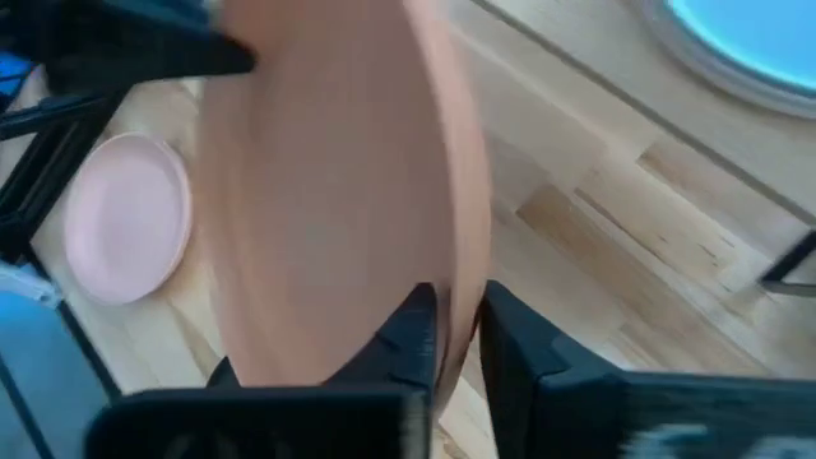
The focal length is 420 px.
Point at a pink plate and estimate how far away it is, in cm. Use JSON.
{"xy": [129, 217], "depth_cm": 50.1}
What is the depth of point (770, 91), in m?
0.155
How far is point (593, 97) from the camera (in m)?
0.335
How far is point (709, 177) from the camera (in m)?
0.302
